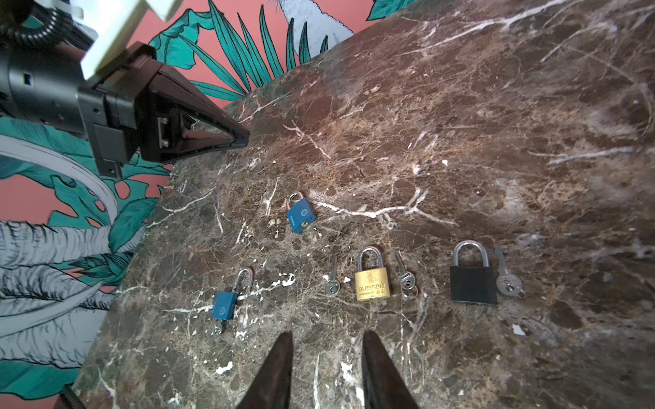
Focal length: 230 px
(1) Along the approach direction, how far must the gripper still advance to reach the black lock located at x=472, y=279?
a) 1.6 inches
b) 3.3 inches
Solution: b
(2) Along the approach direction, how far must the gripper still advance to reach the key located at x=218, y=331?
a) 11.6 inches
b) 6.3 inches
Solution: b
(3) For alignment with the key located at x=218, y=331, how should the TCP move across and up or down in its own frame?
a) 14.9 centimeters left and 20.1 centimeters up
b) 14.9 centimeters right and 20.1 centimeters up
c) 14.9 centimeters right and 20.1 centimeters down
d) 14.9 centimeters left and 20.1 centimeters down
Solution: d
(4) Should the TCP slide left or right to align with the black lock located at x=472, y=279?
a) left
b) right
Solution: b
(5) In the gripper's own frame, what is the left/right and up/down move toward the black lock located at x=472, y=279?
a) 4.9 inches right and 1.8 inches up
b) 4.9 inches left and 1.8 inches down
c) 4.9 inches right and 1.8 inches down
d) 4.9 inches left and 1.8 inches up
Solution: c
